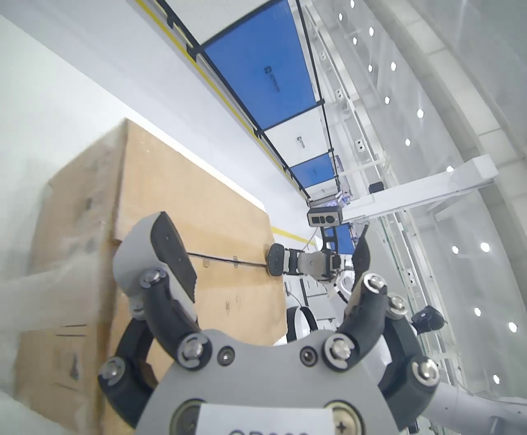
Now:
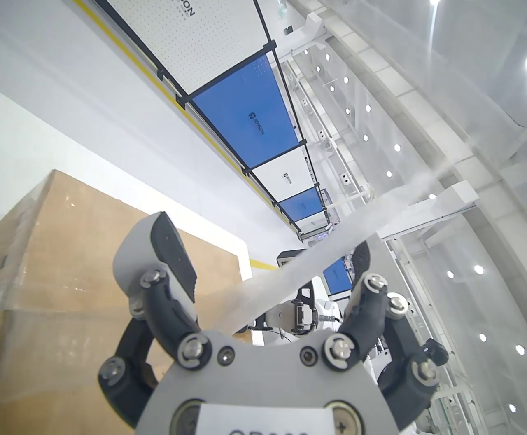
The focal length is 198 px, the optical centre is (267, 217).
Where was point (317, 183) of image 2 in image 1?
[331, 149]
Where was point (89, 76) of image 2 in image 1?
[99, 24]
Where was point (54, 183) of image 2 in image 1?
[130, 131]
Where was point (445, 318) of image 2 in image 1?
[444, 289]
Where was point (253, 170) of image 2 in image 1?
[266, 132]
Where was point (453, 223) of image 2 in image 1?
[466, 198]
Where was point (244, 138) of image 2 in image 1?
[258, 96]
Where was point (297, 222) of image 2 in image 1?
[307, 189]
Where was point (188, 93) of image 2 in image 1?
[200, 43]
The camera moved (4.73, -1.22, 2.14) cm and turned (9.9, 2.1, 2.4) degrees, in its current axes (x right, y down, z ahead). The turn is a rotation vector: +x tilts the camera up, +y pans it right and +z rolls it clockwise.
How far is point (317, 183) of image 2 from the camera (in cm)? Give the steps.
Match in image 1: (331, 149)
Lens distortion: small
Corrected for the turn = (331, 149) rotated by (-9.9, -2.1, -2.4) degrees = (318, 184)
Parallax in x = 318 - 317 = 1 px, too small to triangulate
Depth: about 366.4 cm
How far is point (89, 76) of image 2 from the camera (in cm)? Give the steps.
Match in image 1: (99, 24)
Lens distortion: too large to triangulate
Depth: about 107.9 cm
